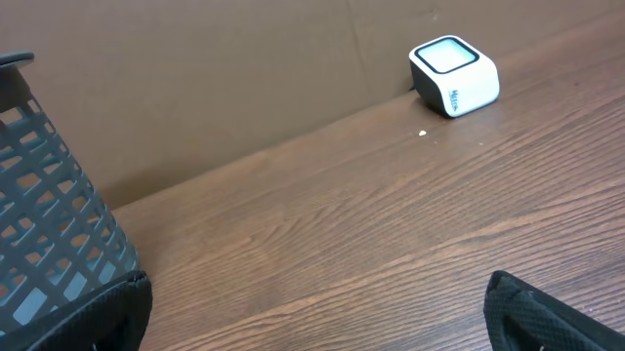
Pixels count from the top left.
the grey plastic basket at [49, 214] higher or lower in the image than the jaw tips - Higher
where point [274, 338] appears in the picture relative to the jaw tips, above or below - Below
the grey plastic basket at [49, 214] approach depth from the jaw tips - 14.6 cm
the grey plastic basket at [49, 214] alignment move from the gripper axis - Left: 21.7 cm, down: 7.0 cm
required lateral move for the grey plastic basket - Left
